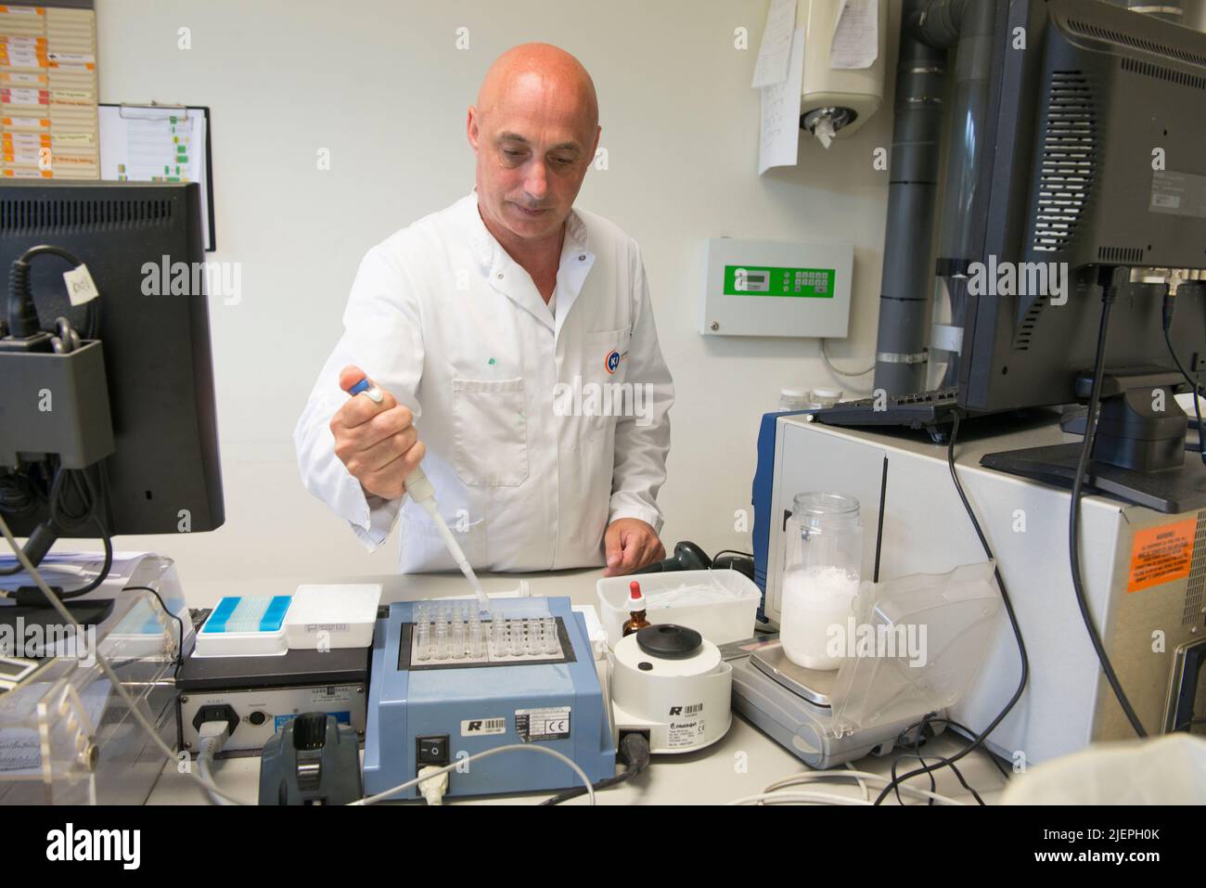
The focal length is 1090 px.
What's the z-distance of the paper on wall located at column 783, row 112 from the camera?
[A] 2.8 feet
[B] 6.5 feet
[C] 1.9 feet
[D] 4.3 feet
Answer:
B
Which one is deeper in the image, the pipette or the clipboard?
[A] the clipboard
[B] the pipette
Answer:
A
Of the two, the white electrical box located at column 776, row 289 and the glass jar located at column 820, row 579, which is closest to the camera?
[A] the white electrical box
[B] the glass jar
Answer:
B
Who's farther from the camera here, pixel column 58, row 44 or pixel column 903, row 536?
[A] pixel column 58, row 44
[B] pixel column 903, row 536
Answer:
A
